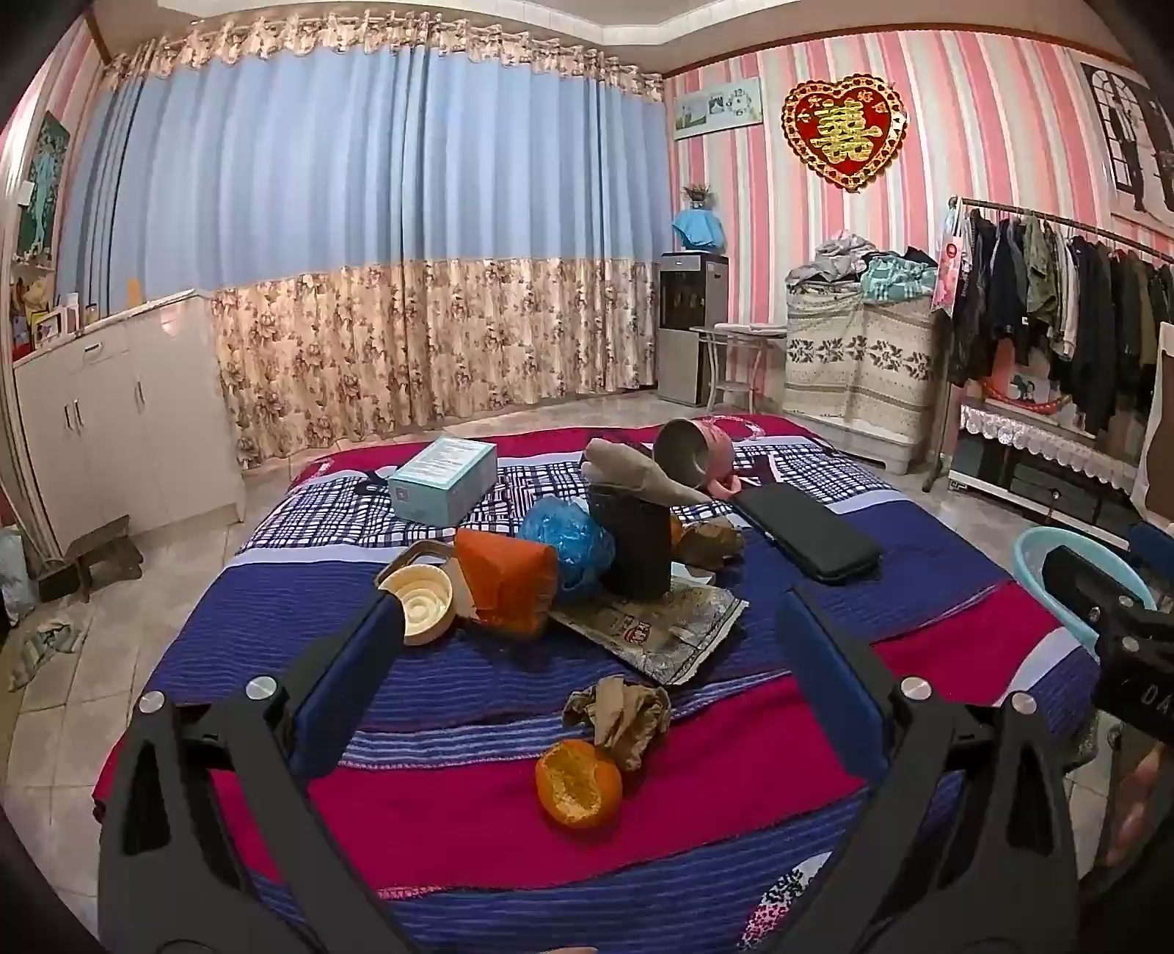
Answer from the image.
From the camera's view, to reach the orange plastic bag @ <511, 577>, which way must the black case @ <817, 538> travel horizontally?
left
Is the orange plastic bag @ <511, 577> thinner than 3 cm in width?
nope
